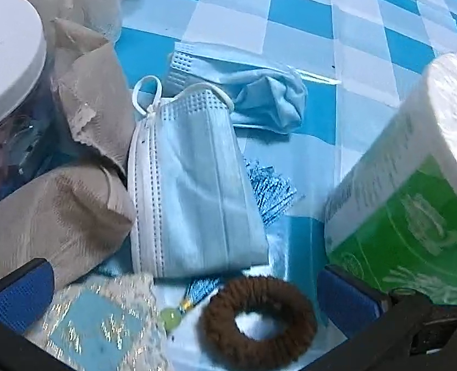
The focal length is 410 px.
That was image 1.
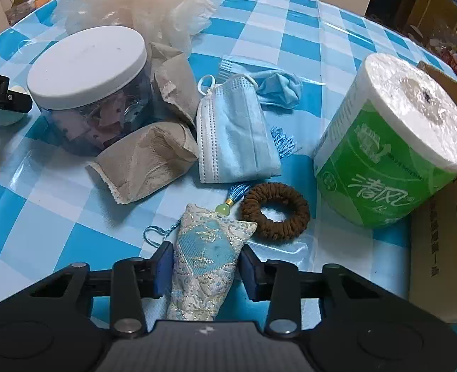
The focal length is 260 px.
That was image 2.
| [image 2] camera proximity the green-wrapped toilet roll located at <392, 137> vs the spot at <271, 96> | the green-wrapped toilet roll located at <392, 137> |
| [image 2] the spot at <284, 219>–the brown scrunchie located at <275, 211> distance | 0.9 centimeters |
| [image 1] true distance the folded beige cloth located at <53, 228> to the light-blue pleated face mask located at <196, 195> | 6.1 centimeters |
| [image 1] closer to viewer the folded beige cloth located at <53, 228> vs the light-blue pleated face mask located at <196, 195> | the folded beige cloth |
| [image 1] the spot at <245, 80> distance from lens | 21.6 centimeters |
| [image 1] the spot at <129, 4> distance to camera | 27.6 centimeters |
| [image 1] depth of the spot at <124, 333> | 14.5 centimeters |
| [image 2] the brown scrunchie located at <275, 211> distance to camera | 18.5 centimeters |
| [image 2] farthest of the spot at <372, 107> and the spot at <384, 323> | the spot at <372, 107> |
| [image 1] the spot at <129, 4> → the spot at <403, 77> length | 22.1 centimeters |
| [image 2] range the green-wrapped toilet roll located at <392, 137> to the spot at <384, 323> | 10.1 centimeters |
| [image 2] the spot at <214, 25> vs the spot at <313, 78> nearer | the spot at <313, 78> |
